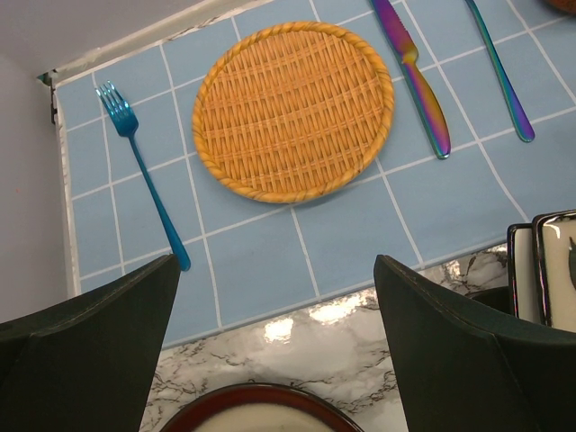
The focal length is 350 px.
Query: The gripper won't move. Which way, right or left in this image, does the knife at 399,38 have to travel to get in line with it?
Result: left
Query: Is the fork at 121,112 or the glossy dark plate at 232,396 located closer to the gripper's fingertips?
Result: the glossy dark plate
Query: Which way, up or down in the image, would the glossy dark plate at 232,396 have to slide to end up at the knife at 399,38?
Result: up
